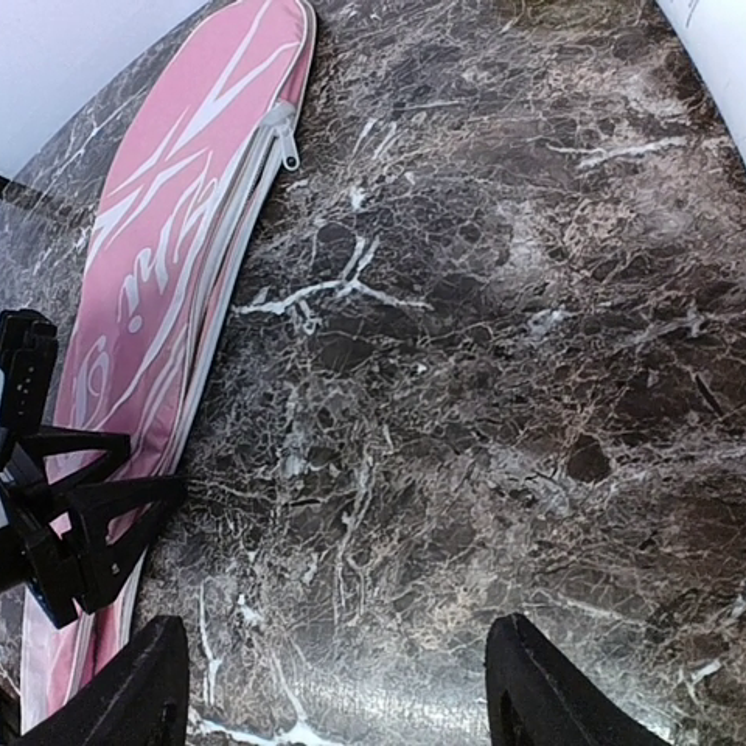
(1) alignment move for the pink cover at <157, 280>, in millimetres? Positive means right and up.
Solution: -114, +2
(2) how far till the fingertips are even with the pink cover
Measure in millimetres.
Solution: 253
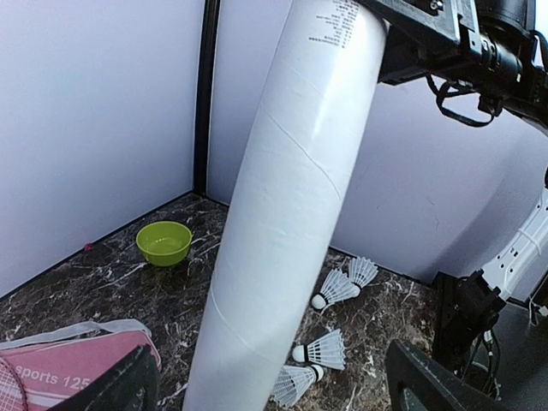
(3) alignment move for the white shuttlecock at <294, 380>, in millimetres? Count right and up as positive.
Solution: +34, -269
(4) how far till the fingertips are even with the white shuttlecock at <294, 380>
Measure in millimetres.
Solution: 161
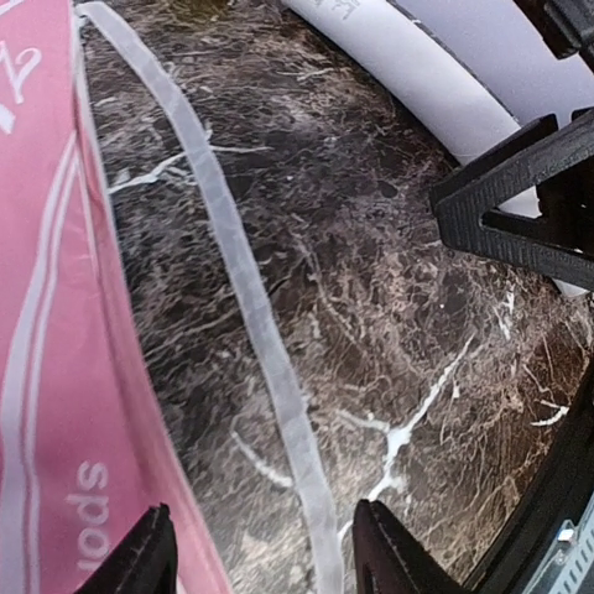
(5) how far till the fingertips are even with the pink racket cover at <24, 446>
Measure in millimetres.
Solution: 54
